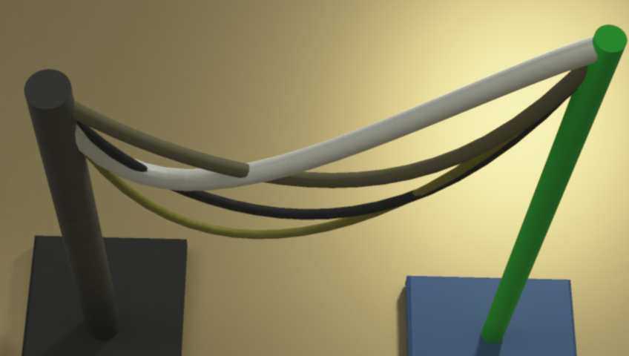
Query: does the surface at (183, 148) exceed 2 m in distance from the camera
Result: no
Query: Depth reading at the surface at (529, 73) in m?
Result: 0.596
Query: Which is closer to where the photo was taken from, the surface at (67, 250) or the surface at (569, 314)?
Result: surface at (67, 250)
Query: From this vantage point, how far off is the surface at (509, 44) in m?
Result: 0.975
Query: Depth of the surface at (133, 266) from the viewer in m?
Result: 0.869
